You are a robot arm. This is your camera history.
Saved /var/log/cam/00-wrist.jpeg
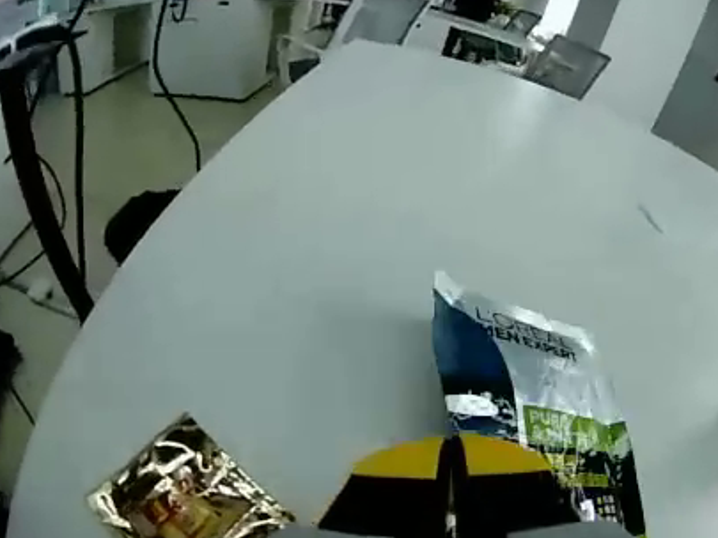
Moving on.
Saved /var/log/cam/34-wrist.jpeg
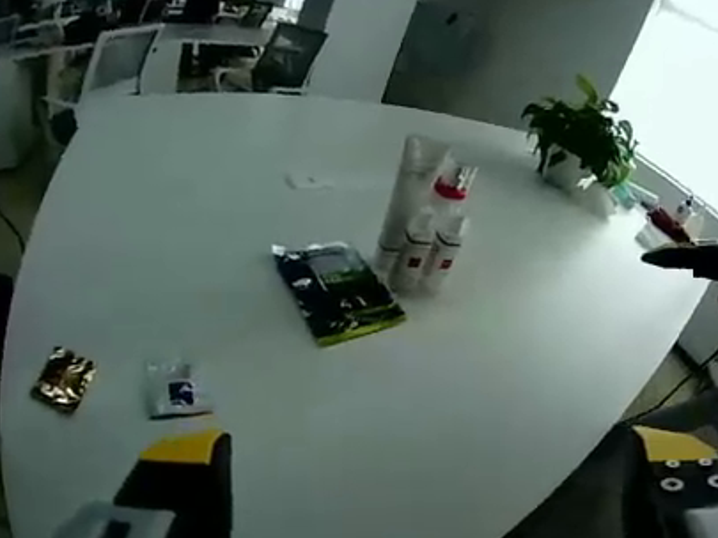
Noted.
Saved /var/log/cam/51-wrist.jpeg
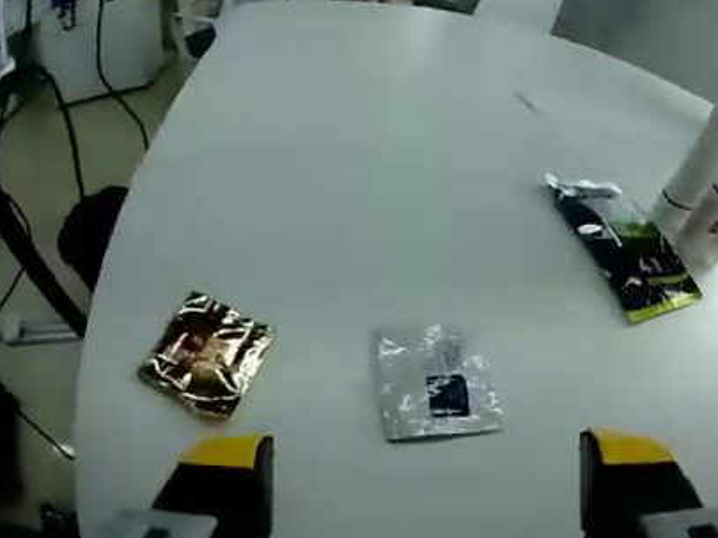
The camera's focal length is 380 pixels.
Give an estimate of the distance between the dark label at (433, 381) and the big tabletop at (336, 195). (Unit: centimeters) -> 15.5 centimetres
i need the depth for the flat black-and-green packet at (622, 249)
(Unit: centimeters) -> 25.7 centimetres
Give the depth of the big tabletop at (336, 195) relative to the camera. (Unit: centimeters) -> 27.7 centimetres
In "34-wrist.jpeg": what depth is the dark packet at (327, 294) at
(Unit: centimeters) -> 43.8 centimetres
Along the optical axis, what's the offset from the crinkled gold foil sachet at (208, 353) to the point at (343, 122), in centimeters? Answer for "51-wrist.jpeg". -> 15.8 centimetres
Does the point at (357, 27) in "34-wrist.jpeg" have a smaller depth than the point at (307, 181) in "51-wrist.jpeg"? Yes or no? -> no
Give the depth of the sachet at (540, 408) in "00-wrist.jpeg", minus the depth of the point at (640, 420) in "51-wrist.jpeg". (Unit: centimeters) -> -2.3 centimetres
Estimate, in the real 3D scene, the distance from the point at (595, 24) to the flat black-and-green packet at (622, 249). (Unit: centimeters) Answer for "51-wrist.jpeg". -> 343.2 centimetres
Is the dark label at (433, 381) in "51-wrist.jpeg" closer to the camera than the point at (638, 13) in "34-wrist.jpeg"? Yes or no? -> yes
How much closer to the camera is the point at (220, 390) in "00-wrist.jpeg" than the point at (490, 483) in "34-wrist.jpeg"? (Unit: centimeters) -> 13.9 centimetres
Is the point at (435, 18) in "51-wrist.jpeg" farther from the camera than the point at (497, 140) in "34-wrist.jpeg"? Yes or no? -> no
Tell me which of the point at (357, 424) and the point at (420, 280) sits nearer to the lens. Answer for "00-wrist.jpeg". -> the point at (357, 424)
